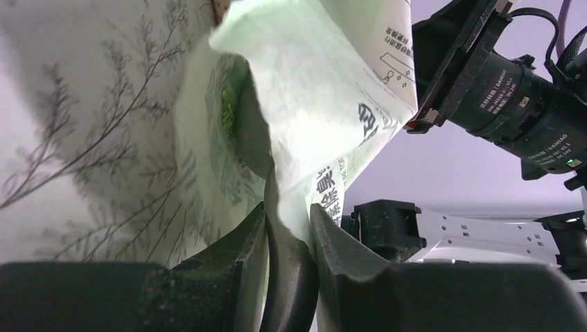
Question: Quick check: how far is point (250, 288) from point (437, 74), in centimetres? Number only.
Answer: 17.7

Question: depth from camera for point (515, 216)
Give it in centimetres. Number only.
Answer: 76.7

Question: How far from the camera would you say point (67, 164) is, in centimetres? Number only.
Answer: 7.6

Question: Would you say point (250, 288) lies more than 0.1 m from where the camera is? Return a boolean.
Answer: false

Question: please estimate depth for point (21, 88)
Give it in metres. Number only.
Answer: 0.065

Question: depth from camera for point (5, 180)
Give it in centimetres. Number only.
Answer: 6.2

